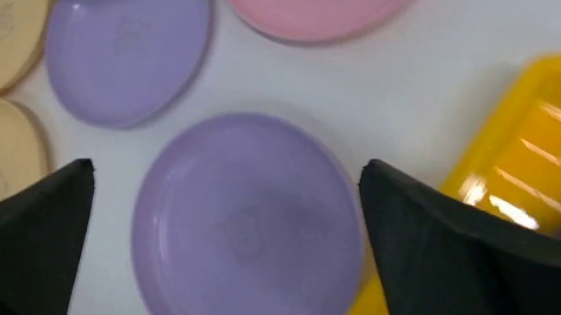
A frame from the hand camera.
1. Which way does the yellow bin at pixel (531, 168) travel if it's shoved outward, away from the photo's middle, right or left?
Right.
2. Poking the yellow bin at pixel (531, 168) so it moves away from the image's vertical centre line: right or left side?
Left.
